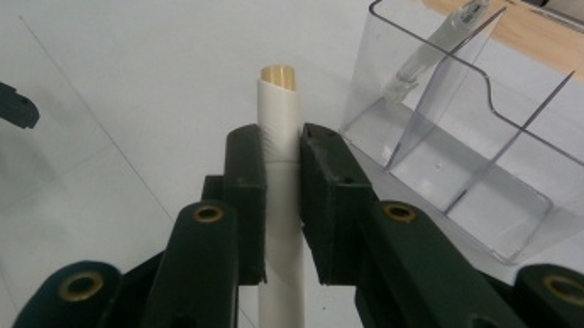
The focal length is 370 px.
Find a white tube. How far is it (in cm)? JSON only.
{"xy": [280, 102], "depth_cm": 9.6}
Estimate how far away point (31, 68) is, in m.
0.307
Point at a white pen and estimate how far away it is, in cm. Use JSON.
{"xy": [459, 24], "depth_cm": 14.1}
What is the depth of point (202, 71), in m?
0.299
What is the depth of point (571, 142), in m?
0.195
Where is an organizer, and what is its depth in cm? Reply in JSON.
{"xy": [476, 114], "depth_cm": 16.0}
